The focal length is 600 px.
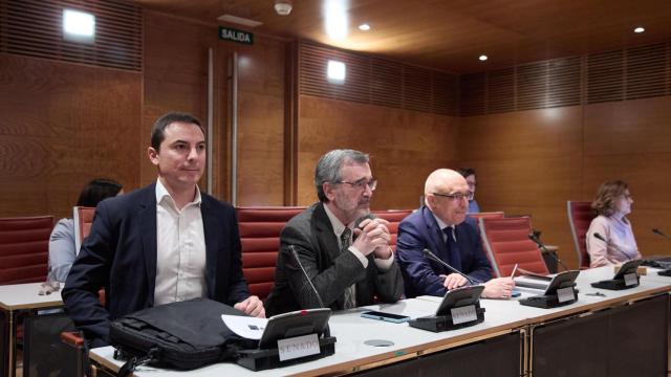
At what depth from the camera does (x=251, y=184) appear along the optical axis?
6.84m

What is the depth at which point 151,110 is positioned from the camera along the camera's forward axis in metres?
6.14

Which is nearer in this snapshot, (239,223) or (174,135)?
(174,135)

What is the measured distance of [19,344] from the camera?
2.83m

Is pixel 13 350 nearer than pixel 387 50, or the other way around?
pixel 13 350

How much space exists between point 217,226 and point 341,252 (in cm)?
50

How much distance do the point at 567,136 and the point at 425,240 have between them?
5.80 metres

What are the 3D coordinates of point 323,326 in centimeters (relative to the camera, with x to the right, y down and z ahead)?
(-3, 38, 163)

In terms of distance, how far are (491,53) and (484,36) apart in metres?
0.98

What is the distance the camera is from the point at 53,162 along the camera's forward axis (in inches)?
215

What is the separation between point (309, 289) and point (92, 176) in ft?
13.8

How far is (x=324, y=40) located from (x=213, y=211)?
17.4 feet

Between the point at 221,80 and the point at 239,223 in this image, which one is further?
the point at 221,80

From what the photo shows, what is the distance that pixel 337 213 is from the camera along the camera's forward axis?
7.91 ft

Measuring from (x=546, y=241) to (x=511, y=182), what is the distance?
3.15ft

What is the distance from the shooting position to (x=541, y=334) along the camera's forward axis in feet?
7.23

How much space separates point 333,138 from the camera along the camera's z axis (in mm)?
7516

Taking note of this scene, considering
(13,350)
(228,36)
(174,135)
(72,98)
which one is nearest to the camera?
(174,135)

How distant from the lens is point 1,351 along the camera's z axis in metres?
2.74

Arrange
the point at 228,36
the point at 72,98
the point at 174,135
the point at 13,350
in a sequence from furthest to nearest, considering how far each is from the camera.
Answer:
the point at 228,36 → the point at 72,98 → the point at 13,350 → the point at 174,135

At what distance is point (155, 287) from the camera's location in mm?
2072

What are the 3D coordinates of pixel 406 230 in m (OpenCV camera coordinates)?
(0.35, 0.21, 2.93)

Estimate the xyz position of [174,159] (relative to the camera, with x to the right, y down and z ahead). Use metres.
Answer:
(-0.56, -0.10, 2.08)
